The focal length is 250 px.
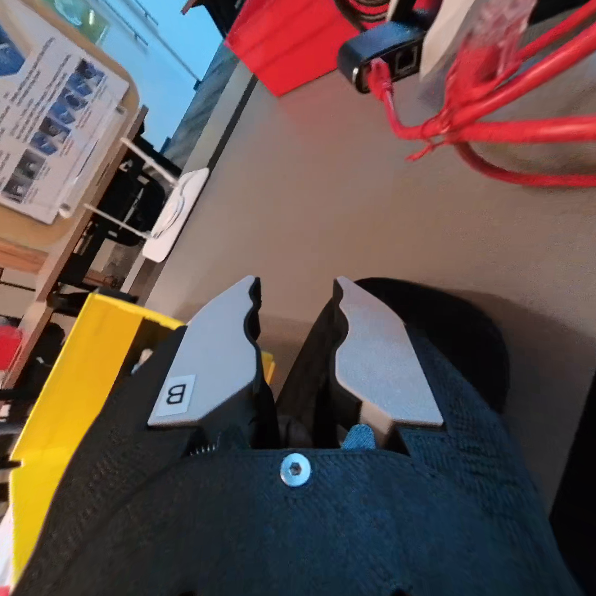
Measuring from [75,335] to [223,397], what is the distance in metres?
0.38

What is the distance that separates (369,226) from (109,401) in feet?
0.72

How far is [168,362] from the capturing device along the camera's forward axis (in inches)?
3.06

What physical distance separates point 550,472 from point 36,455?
48.8 centimetres

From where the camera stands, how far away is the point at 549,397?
125mm

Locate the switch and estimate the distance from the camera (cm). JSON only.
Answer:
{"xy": [380, 55], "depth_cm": 17.8}

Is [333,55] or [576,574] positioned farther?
[333,55]

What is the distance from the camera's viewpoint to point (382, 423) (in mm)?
63

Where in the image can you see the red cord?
(516, 129)

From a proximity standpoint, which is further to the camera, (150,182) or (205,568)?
(150,182)

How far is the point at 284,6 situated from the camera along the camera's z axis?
298 mm

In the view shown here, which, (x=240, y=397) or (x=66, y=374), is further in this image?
(x=66, y=374)

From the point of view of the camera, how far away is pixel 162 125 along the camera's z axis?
13.115 feet

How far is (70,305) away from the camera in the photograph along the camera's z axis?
5.797 ft

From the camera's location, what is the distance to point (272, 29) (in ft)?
1.08

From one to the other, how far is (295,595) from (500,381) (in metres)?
0.14

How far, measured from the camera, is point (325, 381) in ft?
0.58

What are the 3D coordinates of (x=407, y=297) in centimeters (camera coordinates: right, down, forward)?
(7.3, 0.0, 16.7)

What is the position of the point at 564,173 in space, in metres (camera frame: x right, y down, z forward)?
(0.163, -0.076, 0.153)
